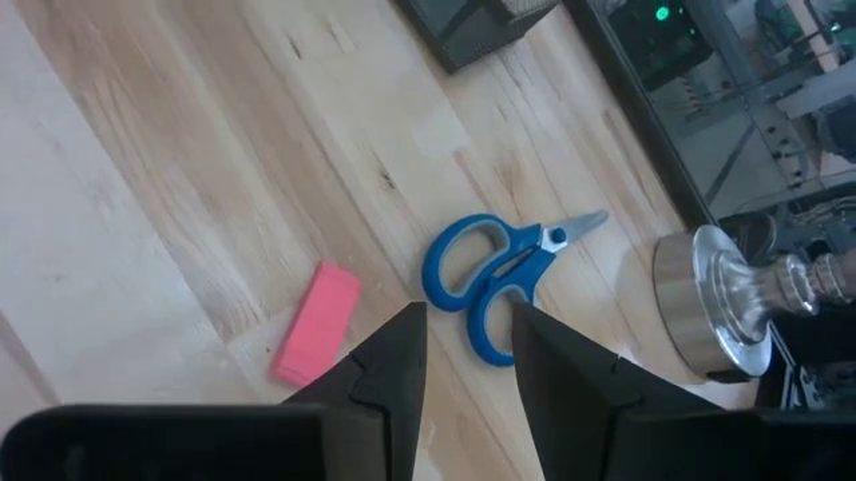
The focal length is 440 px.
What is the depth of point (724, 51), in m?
2.45
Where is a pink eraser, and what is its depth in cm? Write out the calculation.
Pixel: (304, 360)
Edges: (293, 383), (346, 271)
Apparent size = sqrt((346 - 293)**2 + (383 - 271)**2) = 124 px
True size ~ 4.7 cm
Distance from the camera = focal length * true size / apparent size = 440 * 4.7 / 124 = 16.7 cm
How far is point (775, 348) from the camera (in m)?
0.41
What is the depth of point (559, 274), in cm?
27.5
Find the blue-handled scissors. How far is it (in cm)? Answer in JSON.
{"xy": [530, 245], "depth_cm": 25.1}
